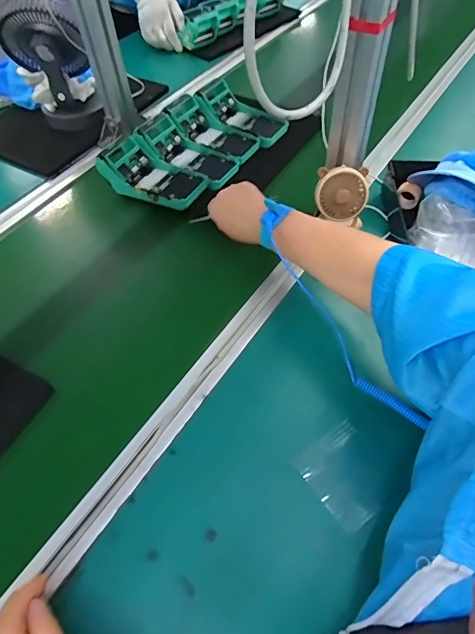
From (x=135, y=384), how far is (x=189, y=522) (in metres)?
0.374

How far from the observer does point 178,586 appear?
372 mm

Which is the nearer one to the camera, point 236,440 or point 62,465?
point 236,440

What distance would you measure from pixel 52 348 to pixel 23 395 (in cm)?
8.6

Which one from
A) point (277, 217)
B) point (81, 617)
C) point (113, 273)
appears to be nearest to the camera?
point (81, 617)

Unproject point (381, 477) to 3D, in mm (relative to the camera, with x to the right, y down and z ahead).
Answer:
(145, 161, 423)

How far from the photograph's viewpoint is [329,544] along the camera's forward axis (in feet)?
1.299

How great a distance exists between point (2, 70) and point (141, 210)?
0.470 meters

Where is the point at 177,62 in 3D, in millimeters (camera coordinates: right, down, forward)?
(-138, -581, 962)

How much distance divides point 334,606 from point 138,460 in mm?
230

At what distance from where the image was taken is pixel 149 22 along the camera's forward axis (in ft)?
3.147

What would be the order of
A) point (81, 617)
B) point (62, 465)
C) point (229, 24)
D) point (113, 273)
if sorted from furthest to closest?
point (229, 24)
point (113, 273)
point (62, 465)
point (81, 617)

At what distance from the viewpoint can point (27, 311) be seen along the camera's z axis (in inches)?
26.54

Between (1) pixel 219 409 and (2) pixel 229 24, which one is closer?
(1) pixel 219 409

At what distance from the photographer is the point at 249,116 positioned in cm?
80.1

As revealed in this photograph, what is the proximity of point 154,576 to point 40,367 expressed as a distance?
0.403m

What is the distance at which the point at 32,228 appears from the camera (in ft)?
2.288

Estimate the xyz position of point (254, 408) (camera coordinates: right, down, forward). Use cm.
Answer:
(1.9, 10.1, 46.5)

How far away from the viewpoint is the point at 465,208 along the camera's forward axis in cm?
54.5

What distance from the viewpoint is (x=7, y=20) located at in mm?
672

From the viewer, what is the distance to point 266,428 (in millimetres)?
452

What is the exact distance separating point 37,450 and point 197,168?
1.666 ft

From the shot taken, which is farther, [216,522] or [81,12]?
[81,12]
